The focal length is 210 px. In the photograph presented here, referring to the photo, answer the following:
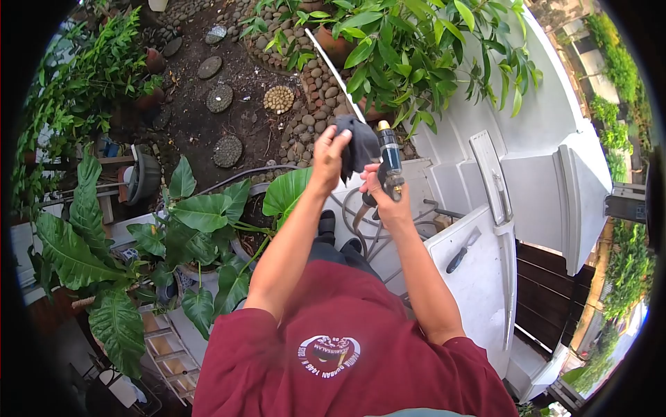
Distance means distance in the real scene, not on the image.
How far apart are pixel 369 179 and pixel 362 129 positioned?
0.108 m

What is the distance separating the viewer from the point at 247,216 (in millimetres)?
969

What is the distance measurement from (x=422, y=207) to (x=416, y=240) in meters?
1.063

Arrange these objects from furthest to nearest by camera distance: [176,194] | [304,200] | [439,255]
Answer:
1. [176,194]
2. [439,255]
3. [304,200]

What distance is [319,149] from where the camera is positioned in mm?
374

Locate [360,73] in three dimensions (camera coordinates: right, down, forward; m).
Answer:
(0.072, -0.378, 0.548)

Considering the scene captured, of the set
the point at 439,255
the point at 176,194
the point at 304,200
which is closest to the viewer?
the point at 304,200

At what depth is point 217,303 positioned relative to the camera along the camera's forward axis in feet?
2.187

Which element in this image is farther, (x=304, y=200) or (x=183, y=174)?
(x=183, y=174)

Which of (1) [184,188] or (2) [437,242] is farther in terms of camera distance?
(1) [184,188]

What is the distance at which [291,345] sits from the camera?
217 mm

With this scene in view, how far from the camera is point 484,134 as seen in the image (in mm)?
592

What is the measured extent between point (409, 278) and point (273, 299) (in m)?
0.244

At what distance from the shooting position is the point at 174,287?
3.075 ft

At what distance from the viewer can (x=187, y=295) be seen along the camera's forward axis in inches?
29.52

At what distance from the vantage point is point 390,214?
0.339 m

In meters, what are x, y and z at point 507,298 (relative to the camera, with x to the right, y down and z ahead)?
(0.779, 0.441, 0.662)

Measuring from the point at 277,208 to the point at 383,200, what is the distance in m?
0.392

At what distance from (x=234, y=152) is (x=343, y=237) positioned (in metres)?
1.023

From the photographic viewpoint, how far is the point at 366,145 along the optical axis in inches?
15.69

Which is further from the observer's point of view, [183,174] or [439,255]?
[183,174]

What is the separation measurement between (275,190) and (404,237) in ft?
1.387

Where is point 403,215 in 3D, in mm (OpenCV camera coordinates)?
(112, 24, 343)
